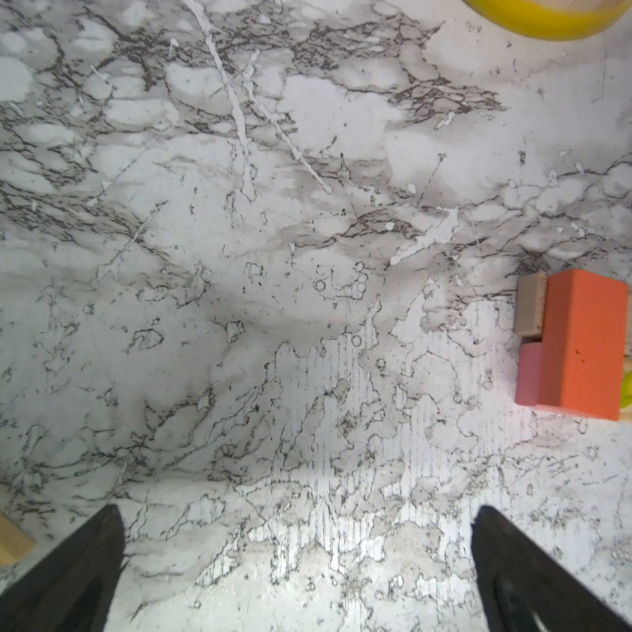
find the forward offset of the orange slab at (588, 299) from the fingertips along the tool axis 8.5 centimeters
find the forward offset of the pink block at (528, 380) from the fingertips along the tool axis 8.3 centimeters
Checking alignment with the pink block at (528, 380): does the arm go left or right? right
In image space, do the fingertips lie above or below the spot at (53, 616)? above
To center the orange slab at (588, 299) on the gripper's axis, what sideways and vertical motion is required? right 13.4 centimeters, up 2.6 centimeters
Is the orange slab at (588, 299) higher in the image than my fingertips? yes
